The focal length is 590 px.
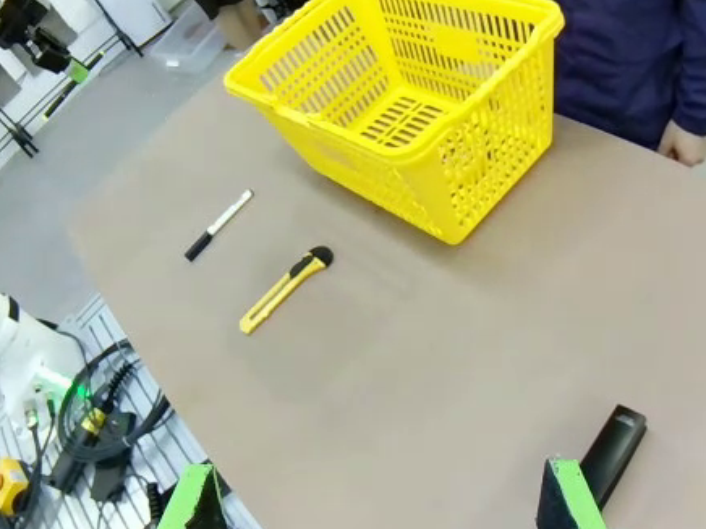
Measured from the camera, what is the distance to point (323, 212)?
774mm

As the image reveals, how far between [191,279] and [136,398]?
0.882 feet

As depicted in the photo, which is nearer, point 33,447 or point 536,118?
point 536,118

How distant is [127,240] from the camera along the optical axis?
93.8 centimetres

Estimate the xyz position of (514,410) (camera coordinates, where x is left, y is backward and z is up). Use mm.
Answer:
(-149, -520, -134)

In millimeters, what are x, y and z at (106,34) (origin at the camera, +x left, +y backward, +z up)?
(1795, -3807, 1679)

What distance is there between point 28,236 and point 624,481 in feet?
10.627

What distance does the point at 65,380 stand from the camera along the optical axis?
37.53 inches

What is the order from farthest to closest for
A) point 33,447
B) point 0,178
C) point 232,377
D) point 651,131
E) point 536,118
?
point 0,178
point 33,447
point 651,131
point 232,377
point 536,118

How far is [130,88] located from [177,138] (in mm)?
2807

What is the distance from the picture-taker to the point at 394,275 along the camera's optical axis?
2.191ft

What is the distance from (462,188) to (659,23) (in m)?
0.403

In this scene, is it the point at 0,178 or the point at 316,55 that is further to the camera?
the point at 0,178

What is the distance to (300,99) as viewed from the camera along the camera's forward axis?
77.4 cm

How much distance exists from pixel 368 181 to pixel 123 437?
0.547 m

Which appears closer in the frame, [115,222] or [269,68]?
[269,68]

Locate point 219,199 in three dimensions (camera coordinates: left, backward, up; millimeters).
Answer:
(206, -888, 100)

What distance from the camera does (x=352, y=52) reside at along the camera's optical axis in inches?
31.23

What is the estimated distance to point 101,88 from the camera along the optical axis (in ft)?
12.168

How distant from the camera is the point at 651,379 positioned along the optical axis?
0.480 m

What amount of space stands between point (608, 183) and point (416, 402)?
32.7 cm

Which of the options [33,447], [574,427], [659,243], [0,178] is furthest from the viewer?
[0,178]

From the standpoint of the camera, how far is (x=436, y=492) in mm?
503
